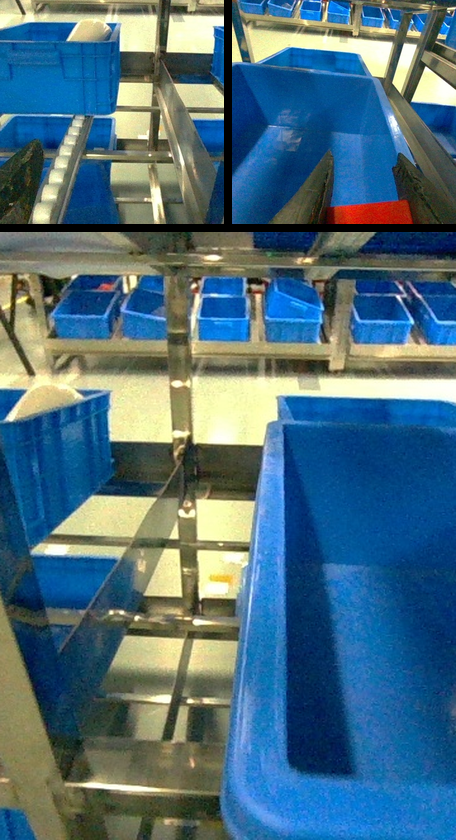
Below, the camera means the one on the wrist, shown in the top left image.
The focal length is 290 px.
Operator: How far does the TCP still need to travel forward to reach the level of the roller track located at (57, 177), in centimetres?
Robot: 22.2 centimetres
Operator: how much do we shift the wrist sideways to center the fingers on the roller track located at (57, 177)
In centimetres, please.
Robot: left: 12.6 centimetres
